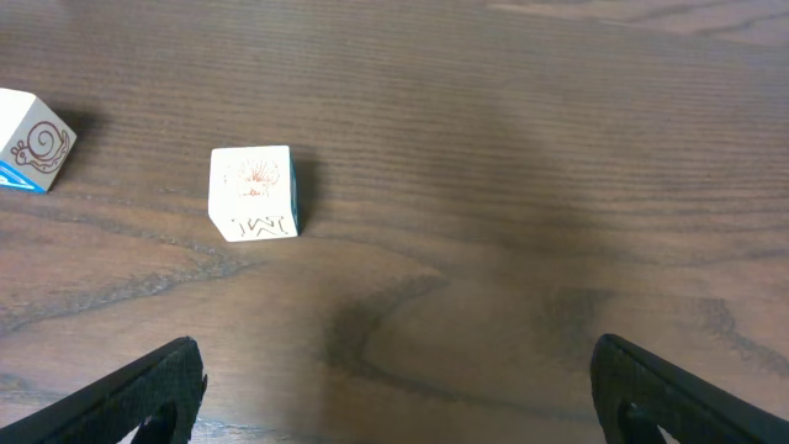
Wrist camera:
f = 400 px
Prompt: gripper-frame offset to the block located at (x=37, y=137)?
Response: 14 cm left; 4 cm up; 9 cm forward

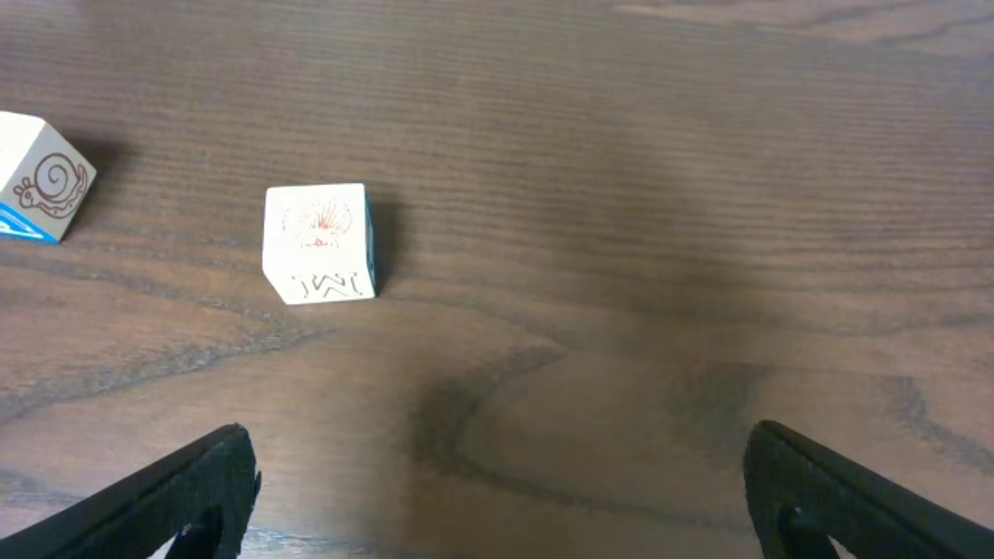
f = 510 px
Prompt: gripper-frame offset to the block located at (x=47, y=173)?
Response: 14 cm left; 4 cm up; 9 cm forward

